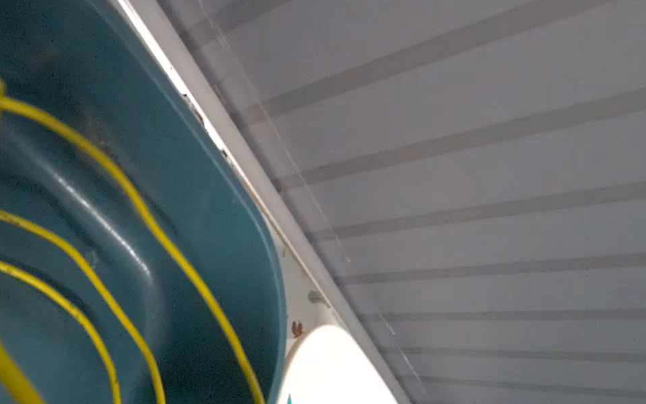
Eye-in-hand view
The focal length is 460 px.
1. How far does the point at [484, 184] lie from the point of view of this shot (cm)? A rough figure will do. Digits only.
31
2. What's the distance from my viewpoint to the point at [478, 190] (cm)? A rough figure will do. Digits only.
31
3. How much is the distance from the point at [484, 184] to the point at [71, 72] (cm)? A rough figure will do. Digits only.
25
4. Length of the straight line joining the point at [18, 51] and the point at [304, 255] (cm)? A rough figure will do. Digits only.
24
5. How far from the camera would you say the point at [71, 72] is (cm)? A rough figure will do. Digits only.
14
